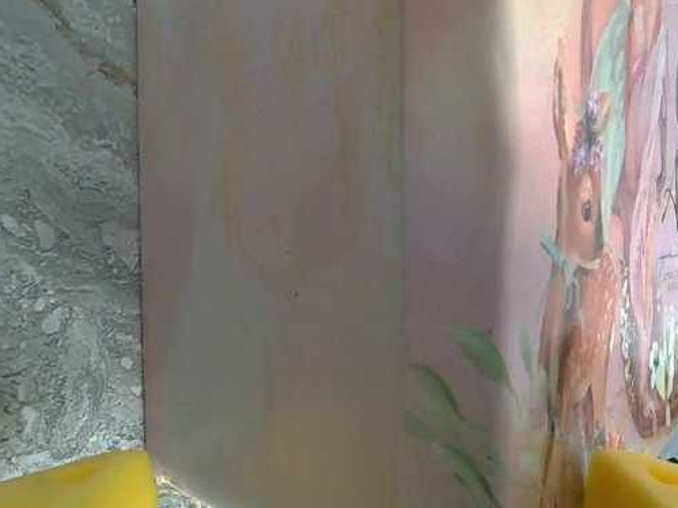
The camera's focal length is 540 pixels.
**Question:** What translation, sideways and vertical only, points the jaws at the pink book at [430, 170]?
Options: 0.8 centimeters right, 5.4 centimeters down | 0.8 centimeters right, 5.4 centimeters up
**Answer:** 0.8 centimeters right, 5.4 centimeters up

